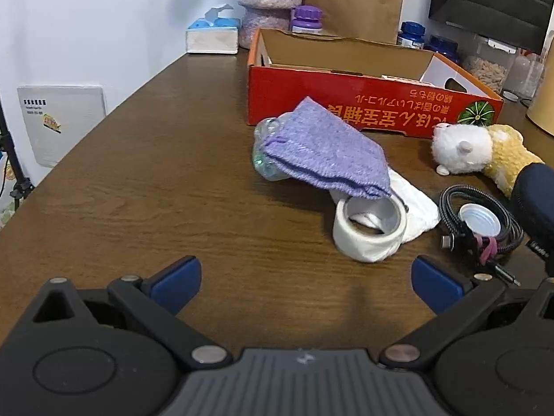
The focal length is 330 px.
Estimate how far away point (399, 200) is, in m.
0.234
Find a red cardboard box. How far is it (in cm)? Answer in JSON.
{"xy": [376, 86], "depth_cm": 35.0}
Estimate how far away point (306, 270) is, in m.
0.216
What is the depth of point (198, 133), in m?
0.347
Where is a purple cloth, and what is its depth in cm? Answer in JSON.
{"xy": [317, 148], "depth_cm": 24.7}
